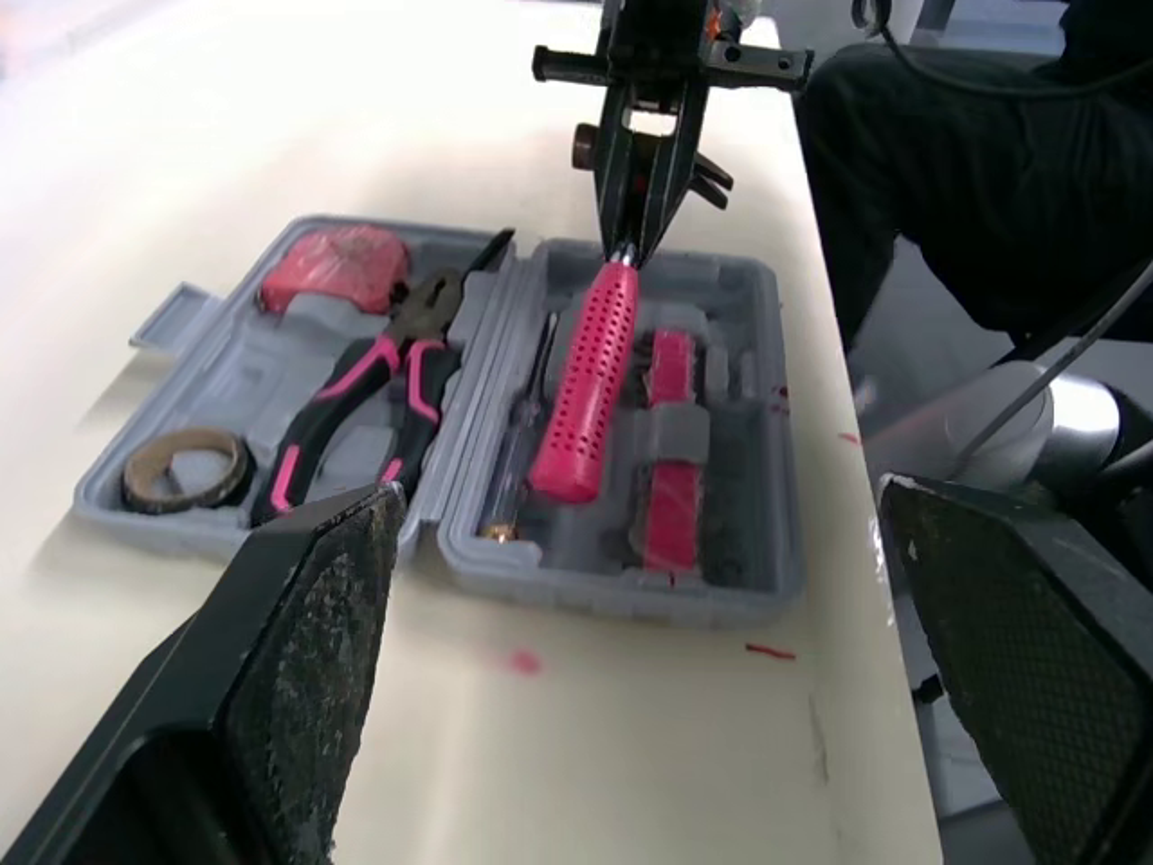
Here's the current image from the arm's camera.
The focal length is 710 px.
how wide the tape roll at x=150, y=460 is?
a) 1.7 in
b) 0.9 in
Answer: a) 1.7 in
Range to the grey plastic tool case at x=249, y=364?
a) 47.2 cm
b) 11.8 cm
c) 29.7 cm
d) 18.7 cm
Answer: c) 29.7 cm
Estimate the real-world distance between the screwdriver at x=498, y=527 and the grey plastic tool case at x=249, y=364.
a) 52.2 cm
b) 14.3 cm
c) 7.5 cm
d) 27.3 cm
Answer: b) 14.3 cm
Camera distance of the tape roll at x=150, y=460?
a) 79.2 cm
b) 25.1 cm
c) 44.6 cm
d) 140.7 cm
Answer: b) 25.1 cm
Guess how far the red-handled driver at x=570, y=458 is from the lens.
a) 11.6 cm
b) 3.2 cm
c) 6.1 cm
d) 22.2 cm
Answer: d) 22.2 cm
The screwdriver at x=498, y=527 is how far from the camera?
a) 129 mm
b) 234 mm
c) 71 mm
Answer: b) 234 mm
